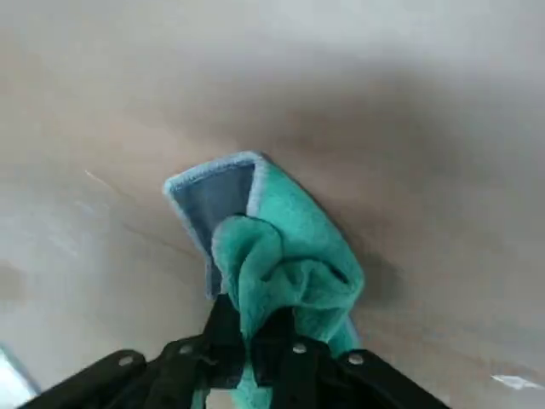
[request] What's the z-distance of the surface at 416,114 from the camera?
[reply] 12.7 centimetres
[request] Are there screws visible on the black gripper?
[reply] Yes, screws are visible on the black gripper.
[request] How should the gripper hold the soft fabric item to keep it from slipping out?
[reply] Pinch a thick, bunched fold firmly.
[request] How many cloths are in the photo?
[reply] There is one cloth.
